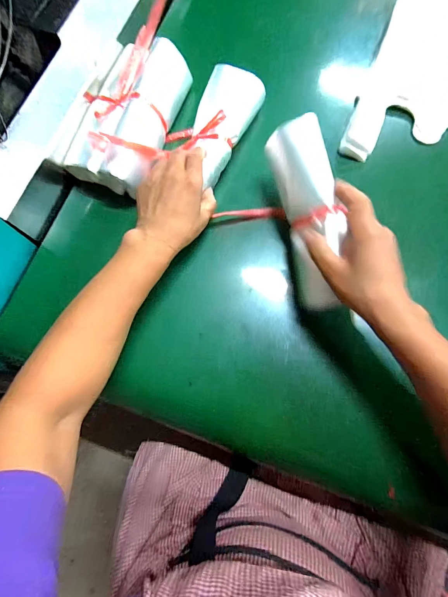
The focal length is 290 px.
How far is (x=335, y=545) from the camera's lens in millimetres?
376

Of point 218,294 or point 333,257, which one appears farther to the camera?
point 218,294

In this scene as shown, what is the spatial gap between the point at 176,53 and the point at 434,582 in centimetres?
74.7

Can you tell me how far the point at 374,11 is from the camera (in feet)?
1.463

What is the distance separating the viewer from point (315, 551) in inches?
13.17

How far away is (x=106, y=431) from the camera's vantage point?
2.844ft

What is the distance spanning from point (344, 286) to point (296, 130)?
184 mm

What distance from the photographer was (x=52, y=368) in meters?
0.245

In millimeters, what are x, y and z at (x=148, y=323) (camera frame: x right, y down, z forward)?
(-91, 31, 352)

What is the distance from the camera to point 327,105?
1.377 feet

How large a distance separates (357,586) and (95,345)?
37.7cm

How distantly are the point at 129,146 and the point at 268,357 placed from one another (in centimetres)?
30.1

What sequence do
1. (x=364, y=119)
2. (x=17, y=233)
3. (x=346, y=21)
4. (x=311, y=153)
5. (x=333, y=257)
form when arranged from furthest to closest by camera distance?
(x=346, y=21), (x=364, y=119), (x=17, y=233), (x=311, y=153), (x=333, y=257)

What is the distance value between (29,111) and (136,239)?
205mm

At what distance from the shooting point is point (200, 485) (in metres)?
0.414

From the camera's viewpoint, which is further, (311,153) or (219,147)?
(219,147)

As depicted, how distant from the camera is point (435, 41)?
40.3cm

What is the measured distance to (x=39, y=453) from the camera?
218 millimetres

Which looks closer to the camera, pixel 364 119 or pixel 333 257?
pixel 333 257

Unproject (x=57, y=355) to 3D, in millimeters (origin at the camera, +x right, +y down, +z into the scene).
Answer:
(-142, 48, 250)

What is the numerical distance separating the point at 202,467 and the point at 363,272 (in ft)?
1.165

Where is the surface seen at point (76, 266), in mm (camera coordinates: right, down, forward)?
(-217, -48, 432)

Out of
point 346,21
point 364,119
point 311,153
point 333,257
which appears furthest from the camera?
point 346,21
